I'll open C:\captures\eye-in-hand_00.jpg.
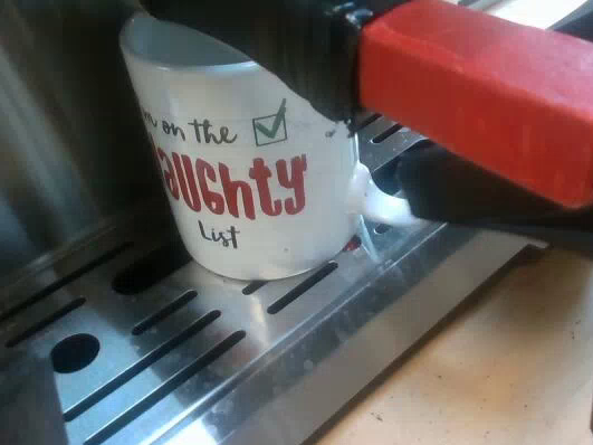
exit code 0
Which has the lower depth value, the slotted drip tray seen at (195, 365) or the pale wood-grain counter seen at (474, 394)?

slotted drip tray

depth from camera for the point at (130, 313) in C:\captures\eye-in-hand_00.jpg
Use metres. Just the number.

0.260

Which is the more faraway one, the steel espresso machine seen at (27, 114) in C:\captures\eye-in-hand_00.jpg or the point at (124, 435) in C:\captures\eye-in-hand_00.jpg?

steel espresso machine seen at (27, 114) in C:\captures\eye-in-hand_00.jpg

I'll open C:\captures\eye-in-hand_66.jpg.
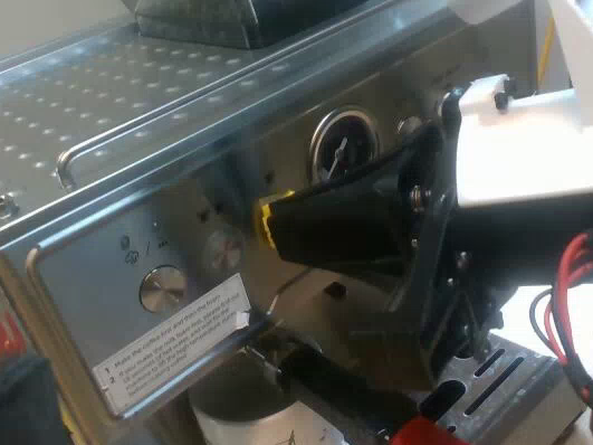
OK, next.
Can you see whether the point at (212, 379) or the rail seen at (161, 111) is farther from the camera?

point at (212, 379)

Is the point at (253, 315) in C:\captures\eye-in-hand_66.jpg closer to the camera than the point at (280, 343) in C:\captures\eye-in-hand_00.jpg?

no

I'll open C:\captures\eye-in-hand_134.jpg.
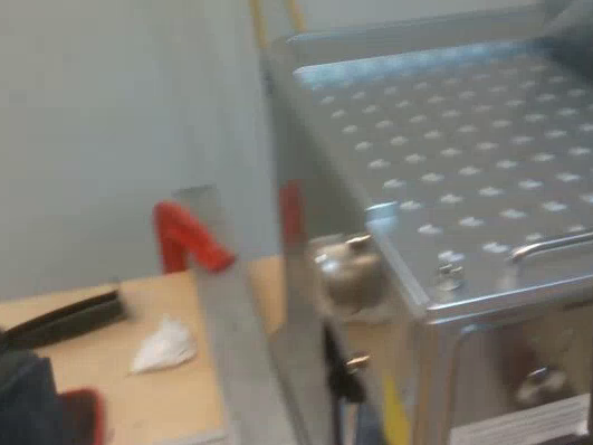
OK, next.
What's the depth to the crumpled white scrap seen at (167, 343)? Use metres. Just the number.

0.617

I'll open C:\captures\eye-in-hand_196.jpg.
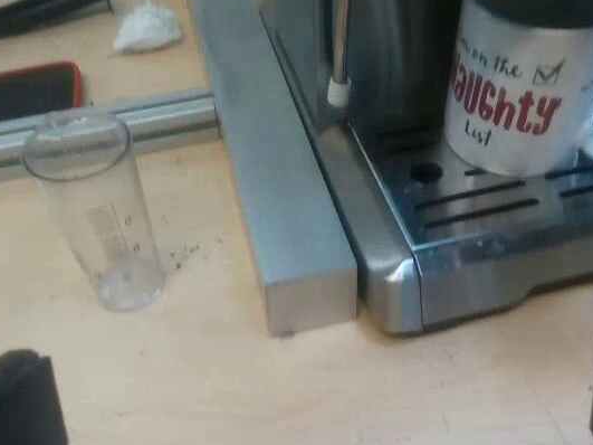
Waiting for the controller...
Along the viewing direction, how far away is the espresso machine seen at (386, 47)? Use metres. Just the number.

0.387

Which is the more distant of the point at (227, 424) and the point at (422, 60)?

point at (422, 60)

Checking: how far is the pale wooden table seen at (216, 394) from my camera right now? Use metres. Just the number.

0.358

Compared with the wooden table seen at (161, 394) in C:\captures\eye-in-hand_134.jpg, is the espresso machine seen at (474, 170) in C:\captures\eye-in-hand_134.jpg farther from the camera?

no

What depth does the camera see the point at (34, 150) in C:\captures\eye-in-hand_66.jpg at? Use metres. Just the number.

0.277

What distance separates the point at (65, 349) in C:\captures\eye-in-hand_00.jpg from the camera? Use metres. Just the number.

0.251

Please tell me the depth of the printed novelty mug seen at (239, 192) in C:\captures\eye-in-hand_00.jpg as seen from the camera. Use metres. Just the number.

0.237

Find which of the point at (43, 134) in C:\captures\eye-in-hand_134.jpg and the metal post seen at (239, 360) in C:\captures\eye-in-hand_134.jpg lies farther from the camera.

point at (43, 134) in C:\captures\eye-in-hand_134.jpg

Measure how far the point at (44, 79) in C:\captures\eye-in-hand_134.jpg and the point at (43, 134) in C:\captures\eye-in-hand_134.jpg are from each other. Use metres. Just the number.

0.066

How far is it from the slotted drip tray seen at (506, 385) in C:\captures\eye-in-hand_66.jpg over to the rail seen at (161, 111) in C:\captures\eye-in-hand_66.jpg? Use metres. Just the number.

0.317

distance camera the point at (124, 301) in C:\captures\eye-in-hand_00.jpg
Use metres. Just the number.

0.265

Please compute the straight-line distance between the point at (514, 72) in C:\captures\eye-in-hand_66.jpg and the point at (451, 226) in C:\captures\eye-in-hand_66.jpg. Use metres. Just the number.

0.203

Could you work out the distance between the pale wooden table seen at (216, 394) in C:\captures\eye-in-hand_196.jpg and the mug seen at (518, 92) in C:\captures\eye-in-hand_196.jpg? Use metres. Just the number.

0.218

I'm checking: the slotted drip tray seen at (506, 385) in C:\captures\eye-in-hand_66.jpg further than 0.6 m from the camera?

no

